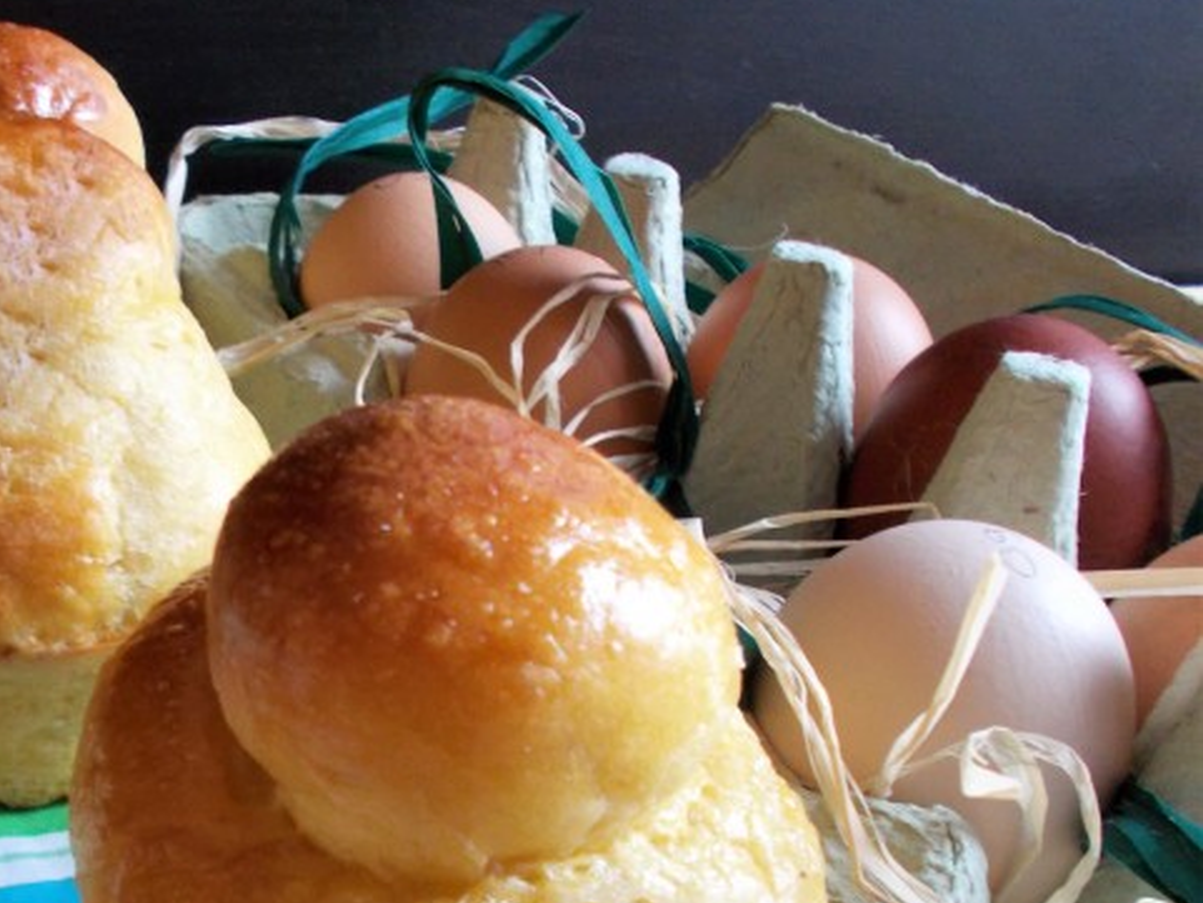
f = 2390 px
lens-to-green ribbon at (609, 218) distance: 37.1 centimetres
distance camera to the glazed brioche crust at (438, 854): 24.7 centimetres
depth order the egg shell at (1009, 676) vs the dark red egg at (1104, 443) - farther: the dark red egg
the spot at pixel (686, 381) z-depth: 36.9 centimetres
the spot at pixel (666, 604) depth value: 24.9 centimetres
greater camera distance (the spot at pixel (859, 454), the spot at pixel (248, 63)): the spot at pixel (248, 63)
dist the dark red egg at (1104, 443) to the glazed brioche crust at (438, 854): 15.2 centimetres
